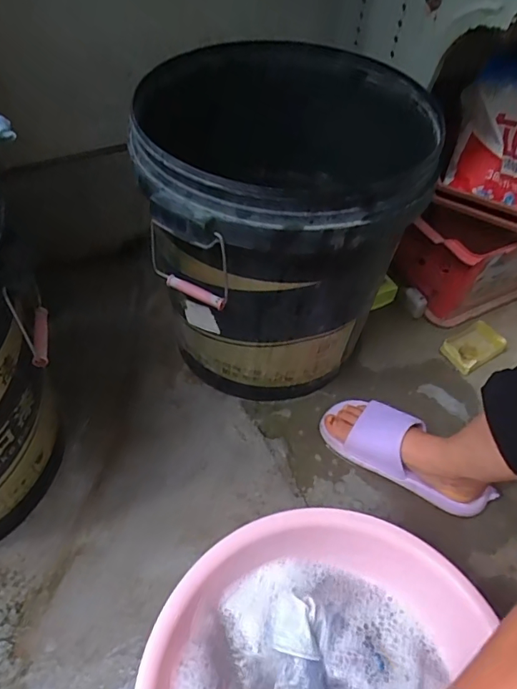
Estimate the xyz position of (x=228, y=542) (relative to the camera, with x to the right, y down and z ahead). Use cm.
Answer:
(-3.2, 21.6, 52.4)

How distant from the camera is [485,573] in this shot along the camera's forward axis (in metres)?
0.633

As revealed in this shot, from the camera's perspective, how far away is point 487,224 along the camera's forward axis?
2.591 feet

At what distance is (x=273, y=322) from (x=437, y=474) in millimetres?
296

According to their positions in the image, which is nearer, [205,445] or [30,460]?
[30,460]

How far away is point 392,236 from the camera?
1.766ft

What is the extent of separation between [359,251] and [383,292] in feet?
1.310

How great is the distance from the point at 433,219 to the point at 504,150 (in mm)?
190

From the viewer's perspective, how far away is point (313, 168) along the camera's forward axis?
831 mm

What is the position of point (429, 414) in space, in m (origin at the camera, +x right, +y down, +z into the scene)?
(0.281, 0.115, 0.798)

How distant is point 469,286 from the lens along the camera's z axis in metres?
0.848

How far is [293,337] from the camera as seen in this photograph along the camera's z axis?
2.116ft

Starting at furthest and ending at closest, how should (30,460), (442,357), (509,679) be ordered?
(442,357) > (30,460) > (509,679)

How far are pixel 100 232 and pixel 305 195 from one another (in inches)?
24.00

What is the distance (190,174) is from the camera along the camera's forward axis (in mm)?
473

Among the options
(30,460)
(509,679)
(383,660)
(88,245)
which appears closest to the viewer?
(509,679)

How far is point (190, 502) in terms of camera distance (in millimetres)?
676

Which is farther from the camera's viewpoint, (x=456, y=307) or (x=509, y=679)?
(x=456, y=307)

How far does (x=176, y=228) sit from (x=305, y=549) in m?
0.396

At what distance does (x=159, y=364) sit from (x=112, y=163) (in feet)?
1.175

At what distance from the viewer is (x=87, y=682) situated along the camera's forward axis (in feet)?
1.787

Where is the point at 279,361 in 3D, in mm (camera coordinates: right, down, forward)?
(30, 25, 690)

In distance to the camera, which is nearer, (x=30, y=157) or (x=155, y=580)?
(x=155, y=580)
